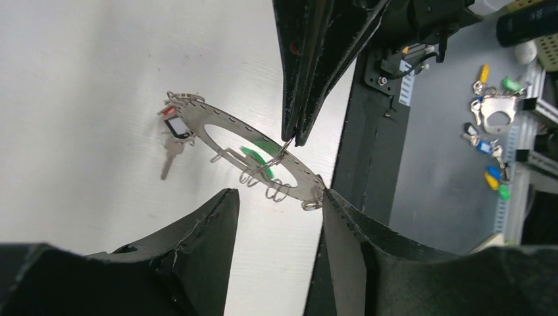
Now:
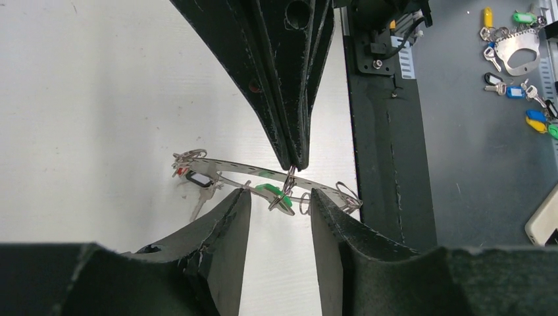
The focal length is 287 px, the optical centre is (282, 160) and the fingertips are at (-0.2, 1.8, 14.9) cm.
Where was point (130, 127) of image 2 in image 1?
[129, 57]
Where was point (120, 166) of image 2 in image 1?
[106, 93]
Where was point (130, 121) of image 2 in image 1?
[131, 51]
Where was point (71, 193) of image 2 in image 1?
[44, 105]
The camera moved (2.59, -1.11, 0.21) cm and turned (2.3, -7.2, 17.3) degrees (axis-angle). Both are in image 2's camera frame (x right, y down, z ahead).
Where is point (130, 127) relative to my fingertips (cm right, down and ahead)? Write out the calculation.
Same point in image 1: (129, 57)
Lens distortion: small
With the camera's turn undone = (129, 57) rotated by (-2.3, 7.2, -17.3) degrees = (154, 117)
Disparity in x = 154 - 130 = 24 px
Pixels from centre = 154 - 282 = -128 px
Depth = (focal length · move right - pixels from centre · move ahead) / disparity = (287 · 2.59 - (-128) · 0.21) / 24 = (743.33 - (-26.88)) / 24 = 770.21 / 24 = 32.1 cm
Right of the camera ≈ -17.2 cm
Down from the camera ≈ -3.7 cm
From the fingertips = (right, down, depth) - fingertips = (-17.2, -3.7, 32.1) - (-0.2, 1.8, 14.9) = (-17.0, -5.5, 17.2) cm
Between the fingers? no
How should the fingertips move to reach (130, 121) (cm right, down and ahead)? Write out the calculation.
Same point in image 1: (131, 51)
Lens distortion: small
With the camera's turn undone = (131, 51) rotated by (-2.3, 7.2, -17.3) degrees = (154, 111)
Disparity in x = 154 - 130 = 24 px
Pixels from centre = 154 - 282 = -128 px
Depth = (focal length · move right - pixels from centre · move ahead) / disparity = (287 · 2.59 - (-128) · 0.21) / 24 = (743.33 - (-26.88)) / 24 = 770.21 / 24 = 32.1 cm
Right of the camera ≈ -17.2 cm
Down from the camera ≈ -4.4 cm
From the fingertips = (right, down, depth) - fingertips = (-17.2, -4.4, 32.1) - (-0.2, 1.8, 14.9) = (-17.0, -6.2, 17.2) cm
Between the fingers? no
